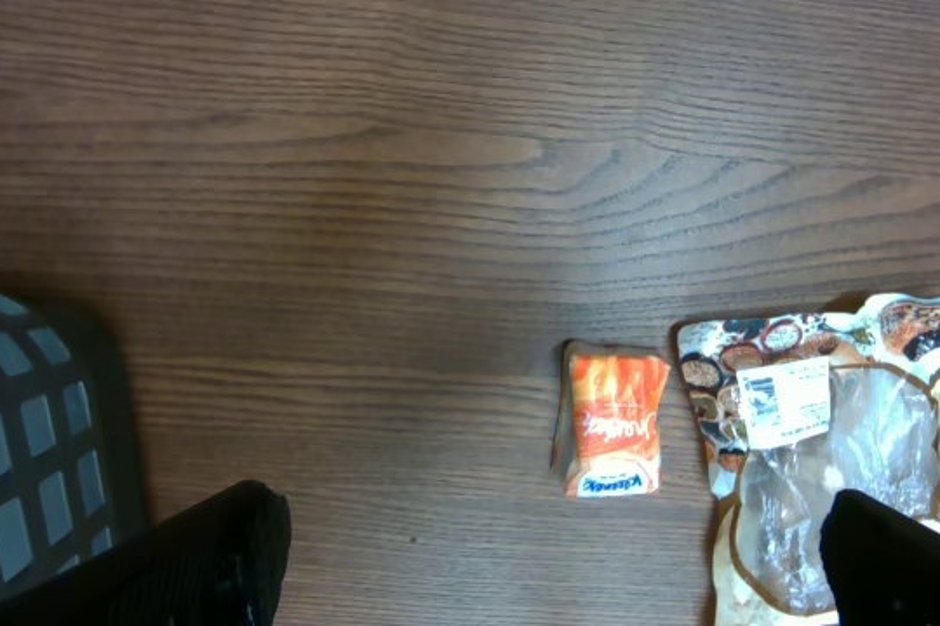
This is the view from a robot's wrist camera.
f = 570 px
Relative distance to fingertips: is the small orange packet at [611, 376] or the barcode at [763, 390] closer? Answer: The small orange packet
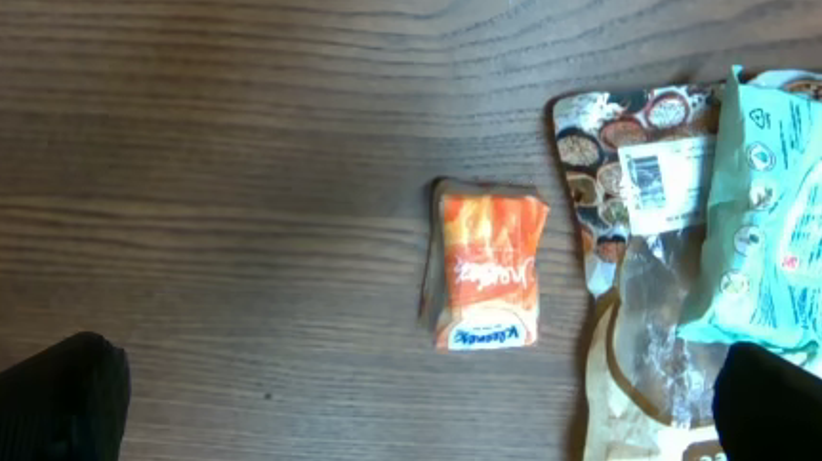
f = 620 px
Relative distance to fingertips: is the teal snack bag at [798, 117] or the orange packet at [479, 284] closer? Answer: The orange packet
